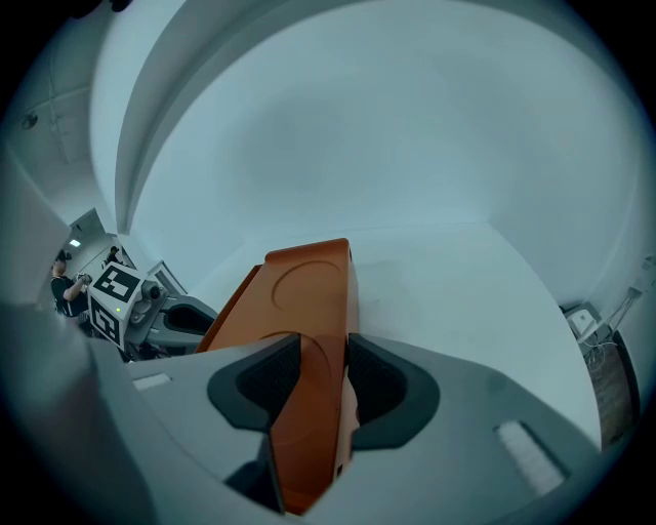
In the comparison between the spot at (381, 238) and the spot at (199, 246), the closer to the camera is the spot at (381, 238).
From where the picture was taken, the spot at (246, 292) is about 160 mm away.
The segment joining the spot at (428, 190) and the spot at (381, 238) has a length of 163 mm.
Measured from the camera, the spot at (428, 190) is 306 mm away.
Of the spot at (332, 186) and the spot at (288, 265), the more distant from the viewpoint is the spot at (332, 186).
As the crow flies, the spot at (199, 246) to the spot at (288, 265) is 887 mm.
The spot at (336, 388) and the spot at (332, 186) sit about 392 mm from each other.
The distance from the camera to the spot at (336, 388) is 87 mm.
